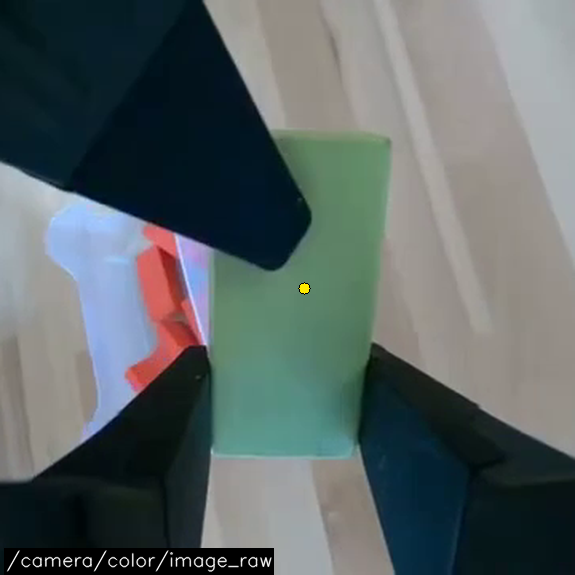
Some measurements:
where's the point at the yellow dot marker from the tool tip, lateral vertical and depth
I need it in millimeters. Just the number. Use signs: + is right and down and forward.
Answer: 1, -23, -9
